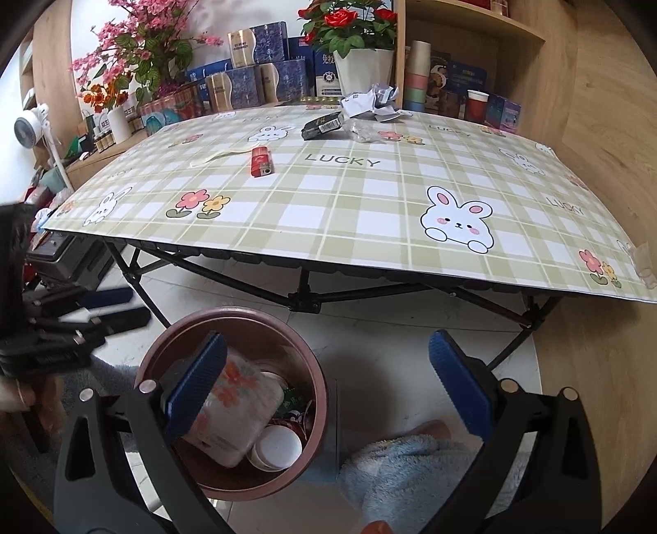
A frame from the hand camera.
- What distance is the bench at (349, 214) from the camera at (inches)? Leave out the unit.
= 8.5
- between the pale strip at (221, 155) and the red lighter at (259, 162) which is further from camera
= pale strip
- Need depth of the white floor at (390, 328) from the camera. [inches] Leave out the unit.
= 26.6
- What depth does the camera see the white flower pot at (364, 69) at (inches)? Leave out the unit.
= 20.3
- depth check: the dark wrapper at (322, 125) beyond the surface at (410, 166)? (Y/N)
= Y
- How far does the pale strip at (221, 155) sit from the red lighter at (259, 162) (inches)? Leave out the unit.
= 4.3
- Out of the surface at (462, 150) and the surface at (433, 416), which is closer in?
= surface at (462, 150)
